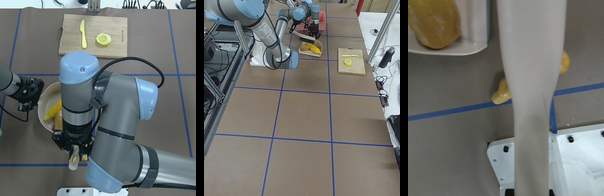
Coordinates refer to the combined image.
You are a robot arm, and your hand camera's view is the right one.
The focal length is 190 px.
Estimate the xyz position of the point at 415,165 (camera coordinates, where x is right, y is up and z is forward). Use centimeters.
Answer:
(-19.5, -14.6, 41.2)

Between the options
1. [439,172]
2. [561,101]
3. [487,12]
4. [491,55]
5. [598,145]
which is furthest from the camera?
[439,172]

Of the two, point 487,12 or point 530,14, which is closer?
point 530,14

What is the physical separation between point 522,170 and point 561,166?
0.668 ft

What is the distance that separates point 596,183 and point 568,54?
0.269 metres

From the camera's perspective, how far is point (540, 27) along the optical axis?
0.389ft

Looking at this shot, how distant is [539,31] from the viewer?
0.119 m

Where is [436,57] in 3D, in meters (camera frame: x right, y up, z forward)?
(-0.105, 0.061, 0.291)

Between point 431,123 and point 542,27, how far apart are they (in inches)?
11.82

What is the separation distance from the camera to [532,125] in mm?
123

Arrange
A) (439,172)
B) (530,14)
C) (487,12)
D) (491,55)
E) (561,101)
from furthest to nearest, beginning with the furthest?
1. (439,172)
2. (561,101)
3. (491,55)
4. (487,12)
5. (530,14)

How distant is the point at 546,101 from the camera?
12.5cm

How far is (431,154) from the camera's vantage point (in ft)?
1.291

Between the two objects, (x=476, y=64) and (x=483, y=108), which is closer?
(x=476, y=64)

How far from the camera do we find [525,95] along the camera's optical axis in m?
0.124

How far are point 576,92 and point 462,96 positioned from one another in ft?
0.627

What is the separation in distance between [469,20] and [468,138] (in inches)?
8.52

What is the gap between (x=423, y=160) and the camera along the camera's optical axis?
40.3 cm

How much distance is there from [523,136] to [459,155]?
302 millimetres

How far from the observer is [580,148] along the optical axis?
1.161 feet

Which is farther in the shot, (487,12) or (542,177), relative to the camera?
(487,12)

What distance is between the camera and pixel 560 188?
1.027 feet

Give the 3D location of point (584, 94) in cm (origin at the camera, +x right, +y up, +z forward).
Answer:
(13.1, 0.6, 31.1)
